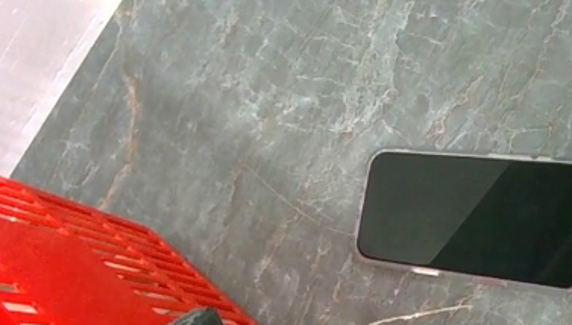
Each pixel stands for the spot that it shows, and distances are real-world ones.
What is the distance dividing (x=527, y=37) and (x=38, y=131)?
44.7cm

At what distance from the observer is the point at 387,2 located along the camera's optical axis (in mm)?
455

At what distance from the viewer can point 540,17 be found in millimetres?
387

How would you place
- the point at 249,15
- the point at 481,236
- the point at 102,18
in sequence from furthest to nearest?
the point at 102,18 > the point at 249,15 > the point at 481,236

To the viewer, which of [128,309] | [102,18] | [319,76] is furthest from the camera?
[102,18]

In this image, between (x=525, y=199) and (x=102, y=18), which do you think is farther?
(x=102, y=18)

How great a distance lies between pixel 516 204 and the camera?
36.1 centimetres

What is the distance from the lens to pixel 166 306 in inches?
14.83

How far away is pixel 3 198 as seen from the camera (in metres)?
0.40

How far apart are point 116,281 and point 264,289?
0.12m

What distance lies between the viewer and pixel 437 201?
1.286ft

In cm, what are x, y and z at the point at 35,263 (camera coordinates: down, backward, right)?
(4.9, -33.0, -11.5)

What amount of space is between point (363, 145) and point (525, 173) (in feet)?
0.38

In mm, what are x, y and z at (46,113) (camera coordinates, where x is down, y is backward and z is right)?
(-41, -644, -209)

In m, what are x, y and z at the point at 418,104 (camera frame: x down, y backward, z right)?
(-0.038, -0.423, 0.086)

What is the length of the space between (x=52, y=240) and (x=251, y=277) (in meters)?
0.14

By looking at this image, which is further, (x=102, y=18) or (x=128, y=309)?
(x=102, y=18)

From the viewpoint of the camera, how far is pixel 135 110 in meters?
0.58

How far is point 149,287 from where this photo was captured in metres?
0.39

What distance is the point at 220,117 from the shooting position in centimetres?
52.0

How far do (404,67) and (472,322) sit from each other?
173 millimetres

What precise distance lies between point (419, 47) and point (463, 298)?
0.17 meters

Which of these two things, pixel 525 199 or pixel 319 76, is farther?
pixel 319 76
